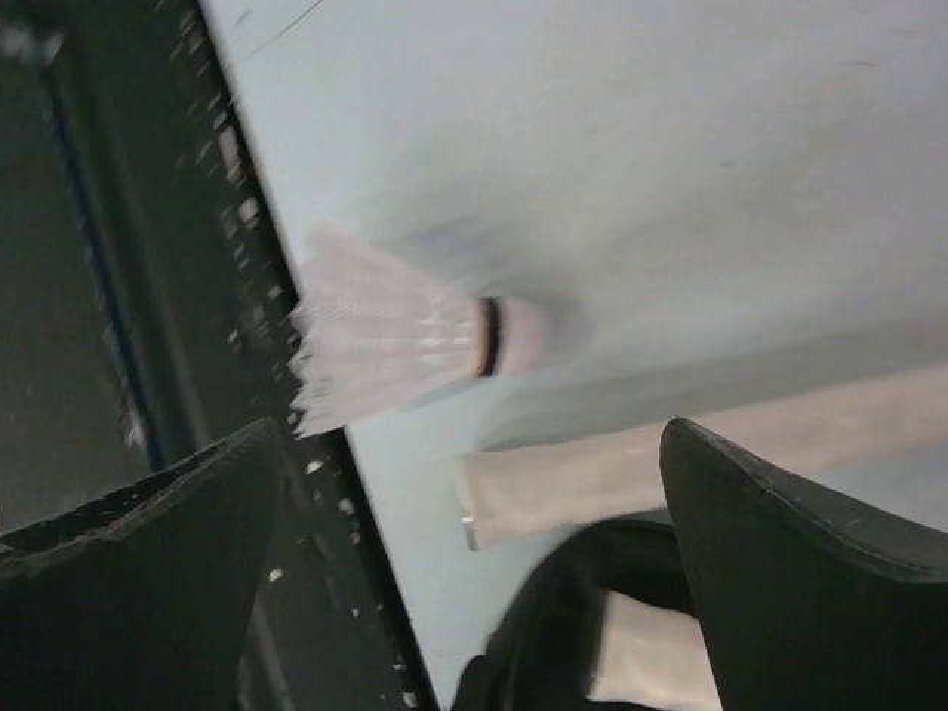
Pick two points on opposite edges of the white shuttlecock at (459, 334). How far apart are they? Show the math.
Actual size ≈ 8.6 cm
Edges: (301, 334), (547, 334)
Size in pixels = 547 − 301 = 246 px
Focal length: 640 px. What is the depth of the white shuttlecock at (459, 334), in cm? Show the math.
Depth = focal length × actual size / size in pixels = 640 × 8.6 / 246 = 22.4 cm
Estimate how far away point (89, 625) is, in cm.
7.5
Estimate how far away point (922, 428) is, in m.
0.19
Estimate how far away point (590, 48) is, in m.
0.23
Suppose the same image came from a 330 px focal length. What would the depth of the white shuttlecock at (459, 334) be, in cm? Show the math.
Depth = focal length × actual size / size in pixels = 330 × 8.6 / 246 = 11.5 cm
